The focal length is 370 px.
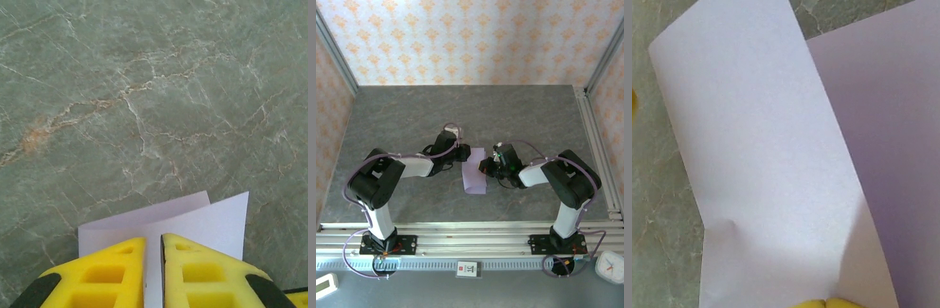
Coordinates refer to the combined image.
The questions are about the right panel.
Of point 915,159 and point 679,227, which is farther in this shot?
point 679,227

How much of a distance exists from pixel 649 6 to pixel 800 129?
0.589ft

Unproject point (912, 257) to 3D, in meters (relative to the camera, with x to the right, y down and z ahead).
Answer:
(0.028, 0.023, 0.079)

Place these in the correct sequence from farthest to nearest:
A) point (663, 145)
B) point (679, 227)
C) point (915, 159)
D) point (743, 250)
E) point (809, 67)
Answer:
point (663, 145) > point (679, 227) > point (743, 250) > point (809, 67) > point (915, 159)

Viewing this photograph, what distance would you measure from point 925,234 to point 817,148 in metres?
0.035

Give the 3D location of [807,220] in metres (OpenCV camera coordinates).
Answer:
(0.006, 0.018, 0.099)

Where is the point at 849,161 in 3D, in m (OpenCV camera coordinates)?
(0.016, 0.002, 0.091)

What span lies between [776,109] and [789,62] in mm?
14

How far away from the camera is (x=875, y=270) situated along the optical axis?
0.083m

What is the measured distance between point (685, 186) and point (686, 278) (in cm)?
4.3

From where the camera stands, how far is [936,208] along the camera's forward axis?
0.245ft

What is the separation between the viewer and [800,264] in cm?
10.1

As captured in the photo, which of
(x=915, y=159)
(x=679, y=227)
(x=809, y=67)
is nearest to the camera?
(x=915, y=159)

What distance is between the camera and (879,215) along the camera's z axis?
0.087 m

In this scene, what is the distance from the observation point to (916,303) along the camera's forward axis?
0.252 ft

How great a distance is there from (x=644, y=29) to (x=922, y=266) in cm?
22.5

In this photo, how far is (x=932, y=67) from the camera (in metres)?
0.078

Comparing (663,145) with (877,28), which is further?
(663,145)

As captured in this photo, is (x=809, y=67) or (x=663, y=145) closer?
(x=809, y=67)

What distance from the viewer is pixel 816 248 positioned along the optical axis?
0.315 feet

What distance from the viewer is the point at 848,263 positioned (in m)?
0.087

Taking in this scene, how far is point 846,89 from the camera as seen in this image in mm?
99

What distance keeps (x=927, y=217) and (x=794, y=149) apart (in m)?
0.041
